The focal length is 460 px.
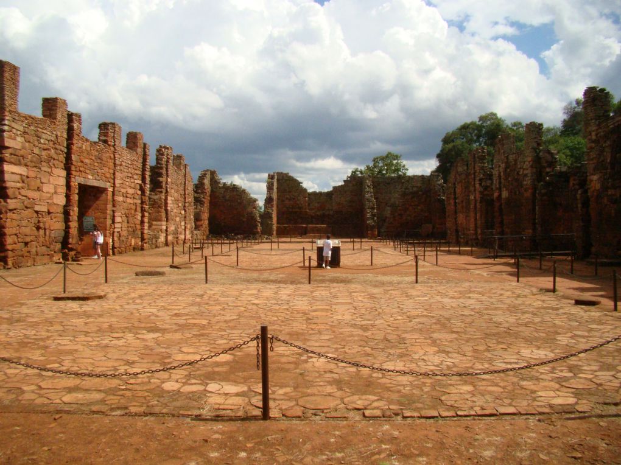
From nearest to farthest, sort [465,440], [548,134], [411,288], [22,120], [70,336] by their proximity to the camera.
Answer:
[465,440] < [70,336] < [411,288] < [22,120] < [548,134]

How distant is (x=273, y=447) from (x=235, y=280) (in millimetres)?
9386

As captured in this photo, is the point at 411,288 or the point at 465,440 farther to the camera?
the point at 411,288

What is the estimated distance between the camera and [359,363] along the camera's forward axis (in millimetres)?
5398

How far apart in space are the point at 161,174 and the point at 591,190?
21.8 m

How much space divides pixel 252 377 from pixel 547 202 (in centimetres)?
2009

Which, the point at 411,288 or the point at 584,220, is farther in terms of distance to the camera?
the point at 584,220

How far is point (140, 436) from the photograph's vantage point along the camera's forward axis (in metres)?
3.77

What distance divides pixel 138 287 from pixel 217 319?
14.5 feet

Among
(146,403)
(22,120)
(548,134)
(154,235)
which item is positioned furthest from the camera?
(548,134)

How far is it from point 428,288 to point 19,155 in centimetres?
1365

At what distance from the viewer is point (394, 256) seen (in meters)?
20.8

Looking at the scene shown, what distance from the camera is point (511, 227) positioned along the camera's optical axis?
2341 cm

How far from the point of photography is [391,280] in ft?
41.7

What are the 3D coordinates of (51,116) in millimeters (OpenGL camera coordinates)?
(-9630, 4312, -17219)

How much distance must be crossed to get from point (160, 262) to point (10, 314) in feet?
33.6

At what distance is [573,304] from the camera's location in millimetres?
9039

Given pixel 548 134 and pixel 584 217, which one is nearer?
pixel 584 217

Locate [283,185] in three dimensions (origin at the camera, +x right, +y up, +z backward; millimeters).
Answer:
(-2418, 4212, -41344)

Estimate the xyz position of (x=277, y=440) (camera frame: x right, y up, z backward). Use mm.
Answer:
(-265, -1666, -3701)

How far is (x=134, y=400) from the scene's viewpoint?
4453 mm

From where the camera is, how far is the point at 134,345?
627cm

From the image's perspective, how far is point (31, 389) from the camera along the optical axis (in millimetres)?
4719
